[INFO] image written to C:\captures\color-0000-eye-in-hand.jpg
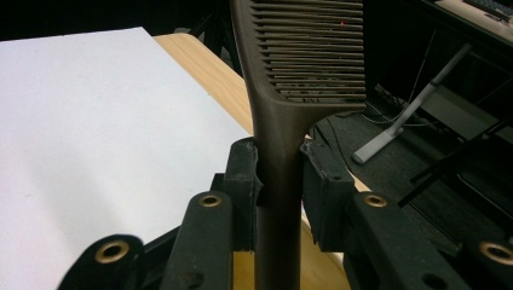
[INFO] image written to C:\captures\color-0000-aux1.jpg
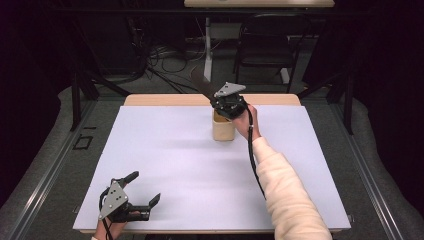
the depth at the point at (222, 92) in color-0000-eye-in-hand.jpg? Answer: 404 mm.
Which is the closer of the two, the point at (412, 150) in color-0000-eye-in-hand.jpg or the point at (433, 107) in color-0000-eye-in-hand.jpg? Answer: The point at (433, 107) in color-0000-eye-in-hand.jpg.
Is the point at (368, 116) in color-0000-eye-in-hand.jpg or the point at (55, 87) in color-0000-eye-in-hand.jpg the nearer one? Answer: The point at (55, 87) in color-0000-eye-in-hand.jpg.
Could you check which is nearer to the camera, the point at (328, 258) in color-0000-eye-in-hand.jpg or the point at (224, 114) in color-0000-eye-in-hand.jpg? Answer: The point at (328, 258) in color-0000-eye-in-hand.jpg.
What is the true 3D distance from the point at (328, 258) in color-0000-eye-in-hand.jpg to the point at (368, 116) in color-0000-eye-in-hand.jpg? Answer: 1602 mm.
